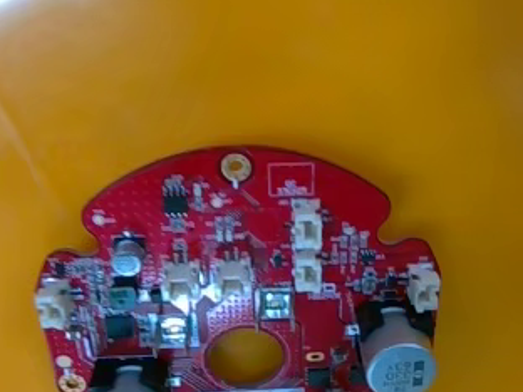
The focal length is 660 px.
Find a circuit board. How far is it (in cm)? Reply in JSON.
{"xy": [238, 309], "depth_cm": 15.1}
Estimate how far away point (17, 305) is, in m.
0.16
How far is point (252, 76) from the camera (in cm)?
14.6
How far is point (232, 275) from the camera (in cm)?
14.2
